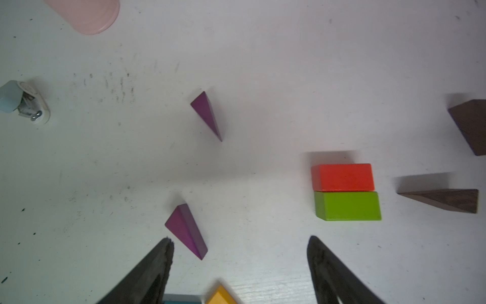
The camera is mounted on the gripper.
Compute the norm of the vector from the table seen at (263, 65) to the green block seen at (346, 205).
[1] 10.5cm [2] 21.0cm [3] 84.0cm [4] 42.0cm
[2] 21.0cm
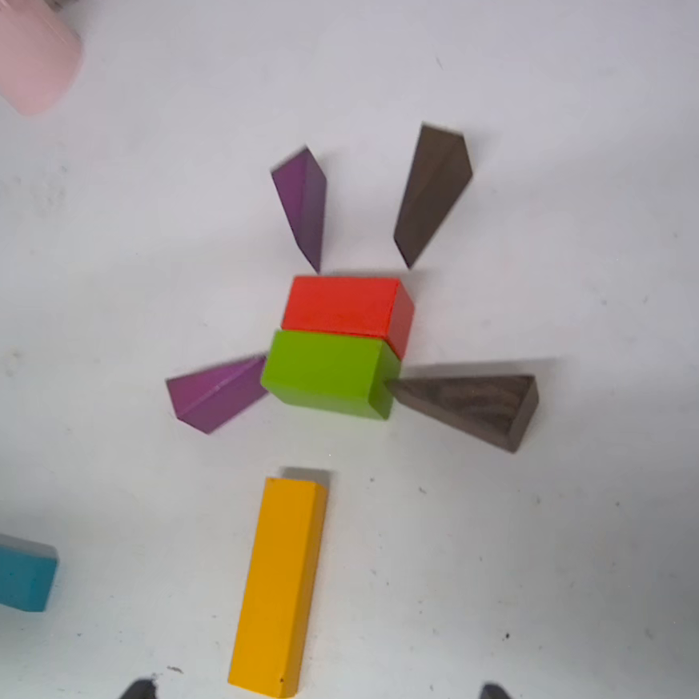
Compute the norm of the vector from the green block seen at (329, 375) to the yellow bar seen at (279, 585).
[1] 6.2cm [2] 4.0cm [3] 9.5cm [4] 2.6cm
[3] 9.5cm
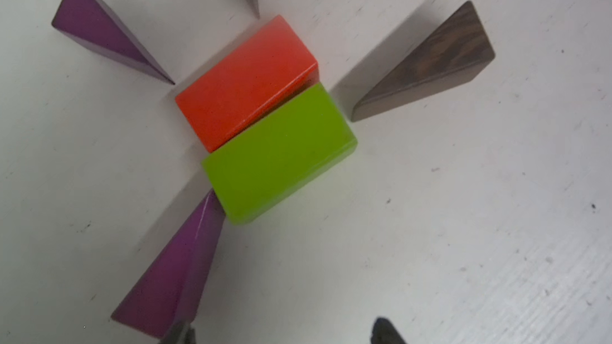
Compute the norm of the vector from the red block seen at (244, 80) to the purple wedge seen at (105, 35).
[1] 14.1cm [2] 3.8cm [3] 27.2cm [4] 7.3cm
[4] 7.3cm
